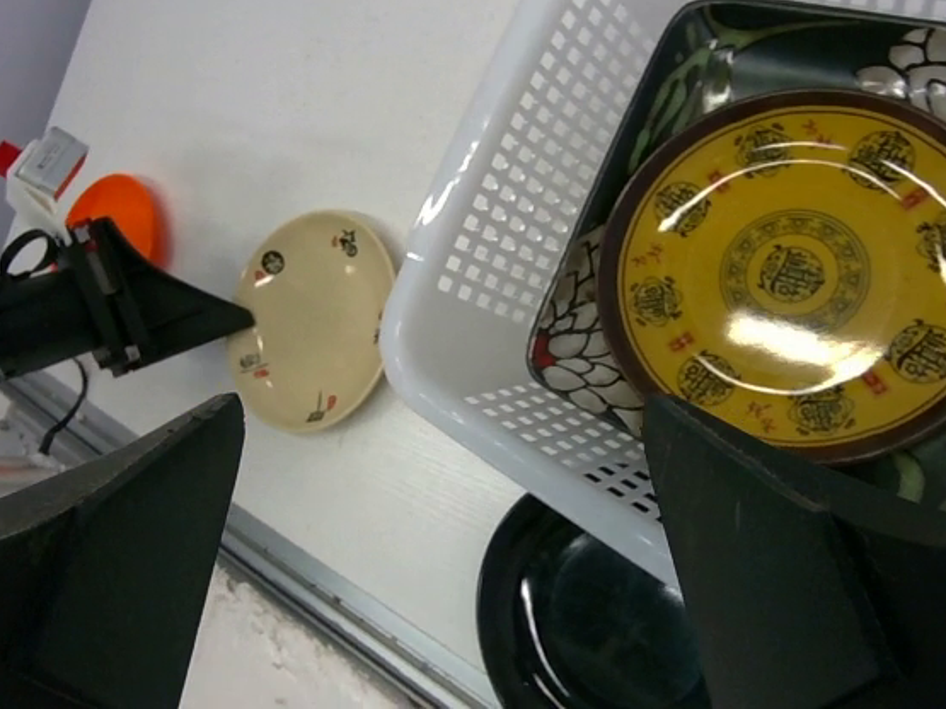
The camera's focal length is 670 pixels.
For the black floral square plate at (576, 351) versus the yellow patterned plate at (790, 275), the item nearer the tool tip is the black floral square plate.
